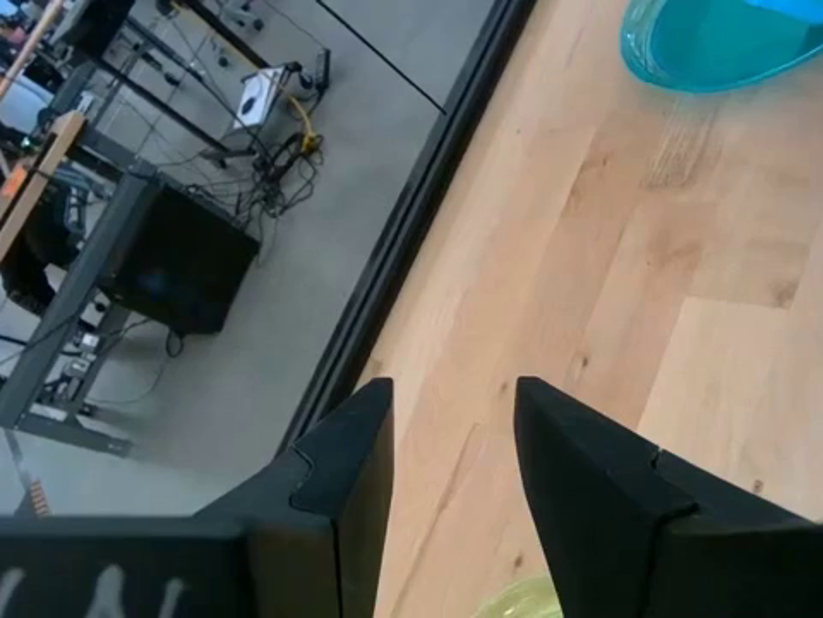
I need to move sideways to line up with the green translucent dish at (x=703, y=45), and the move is 17.8 centimeters right.
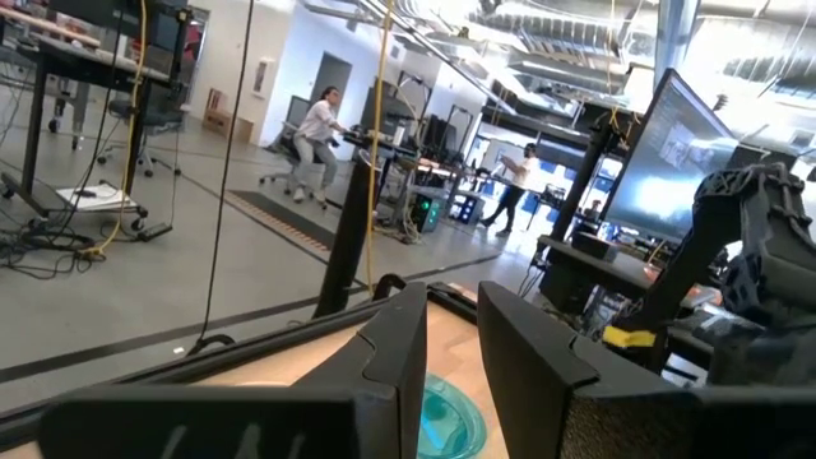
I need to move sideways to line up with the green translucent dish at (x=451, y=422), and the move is 3.7 centimeters right.
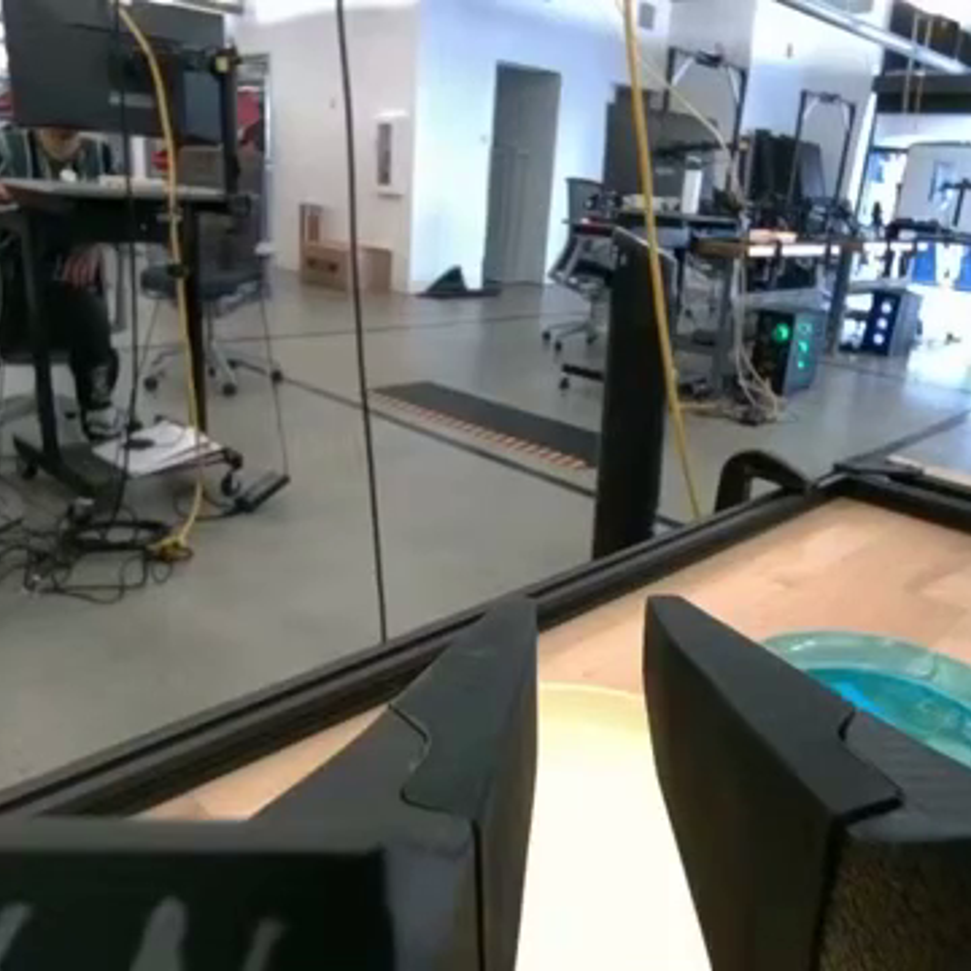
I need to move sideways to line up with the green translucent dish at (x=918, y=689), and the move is 20.8 centimeters right.
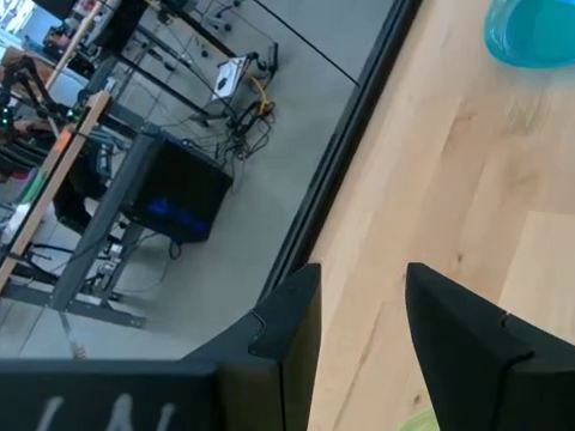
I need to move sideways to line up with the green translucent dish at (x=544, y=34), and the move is 18.0 centimeters right.
